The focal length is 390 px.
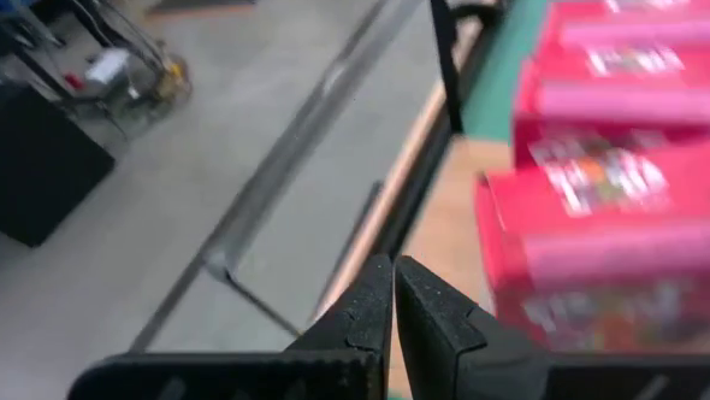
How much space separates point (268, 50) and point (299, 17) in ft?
1.160

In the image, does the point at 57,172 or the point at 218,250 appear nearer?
the point at 218,250

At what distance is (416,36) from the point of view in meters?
2.061

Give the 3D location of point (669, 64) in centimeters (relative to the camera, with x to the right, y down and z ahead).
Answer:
(10.6, -4.6, 13.0)

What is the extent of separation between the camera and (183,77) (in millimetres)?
2594

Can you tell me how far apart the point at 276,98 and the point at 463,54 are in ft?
5.960

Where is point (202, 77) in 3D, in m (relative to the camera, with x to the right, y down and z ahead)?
(-0.986, -0.791, 2.527)

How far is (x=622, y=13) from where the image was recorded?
0.152 meters

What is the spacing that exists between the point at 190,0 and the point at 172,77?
1.322 meters

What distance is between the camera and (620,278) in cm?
9.7

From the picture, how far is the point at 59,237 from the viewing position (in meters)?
1.950

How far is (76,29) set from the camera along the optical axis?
3465 millimetres

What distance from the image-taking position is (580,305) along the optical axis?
0.104 meters

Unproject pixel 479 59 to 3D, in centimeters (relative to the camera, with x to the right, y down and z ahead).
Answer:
(13.4, -15.1, 41.9)

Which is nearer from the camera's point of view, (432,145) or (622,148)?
(622,148)

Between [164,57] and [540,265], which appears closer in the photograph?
[540,265]

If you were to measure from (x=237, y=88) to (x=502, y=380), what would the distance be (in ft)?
8.073

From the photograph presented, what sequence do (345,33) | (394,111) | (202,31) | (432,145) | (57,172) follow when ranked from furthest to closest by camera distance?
1. (202,31)
2. (345,33)
3. (57,172)
4. (394,111)
5. (432,145)

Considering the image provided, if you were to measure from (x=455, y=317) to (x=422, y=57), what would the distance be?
79.78 inches

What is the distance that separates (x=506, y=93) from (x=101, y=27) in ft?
10.299

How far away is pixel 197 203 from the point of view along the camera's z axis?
1779 millimetres

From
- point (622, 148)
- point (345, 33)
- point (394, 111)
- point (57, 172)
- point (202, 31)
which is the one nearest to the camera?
point (622, 148)

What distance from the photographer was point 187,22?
319.2cm
